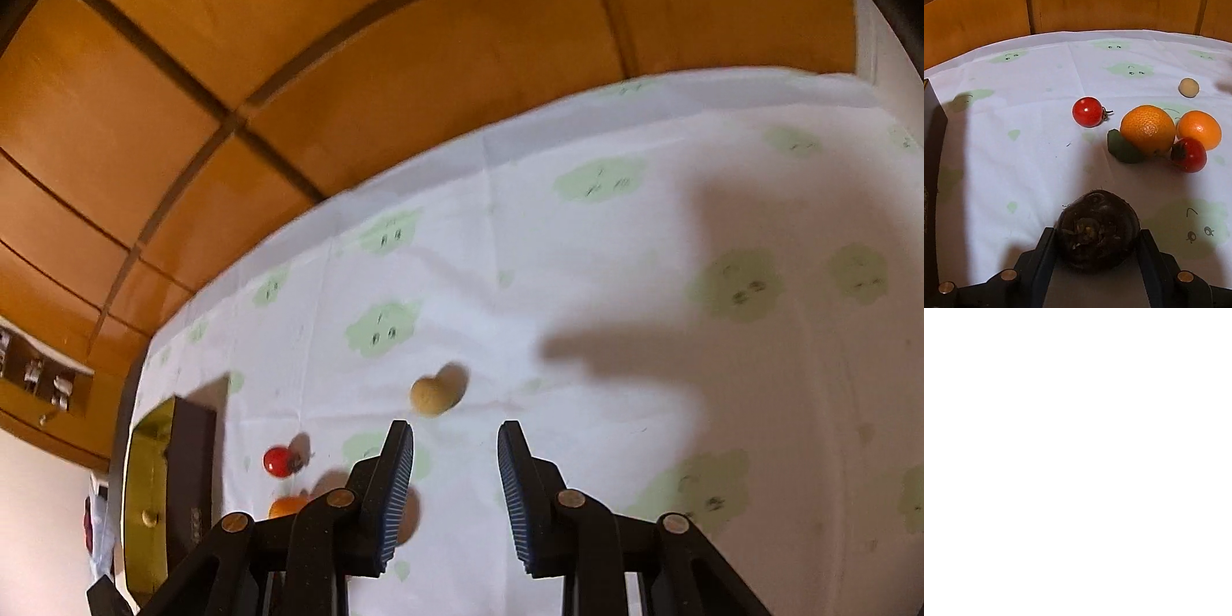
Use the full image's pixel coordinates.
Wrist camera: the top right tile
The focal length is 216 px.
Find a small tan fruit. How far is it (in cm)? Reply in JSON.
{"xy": [1189, 88], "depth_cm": 22.1}
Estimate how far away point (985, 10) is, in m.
0.28
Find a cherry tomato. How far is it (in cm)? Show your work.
Position in the image: (1087, 111)
Opposite edges: (1075, 101), (1101, 123)
Apparent span = sqrt((1101 - 1075)^2 + (123 - 101)^2) = 34 px
Physical span: about 2.8 cm
Depth = focal length * physical span / apparent span = 216 * 2.8 / 34 = 17.8 cm
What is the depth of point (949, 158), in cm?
15.8
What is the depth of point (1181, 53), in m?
0.32
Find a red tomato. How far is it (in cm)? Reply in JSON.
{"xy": [1189, 154], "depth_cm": 14.6}
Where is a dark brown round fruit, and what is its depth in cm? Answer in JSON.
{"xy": [1098, 224], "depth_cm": 10.3}
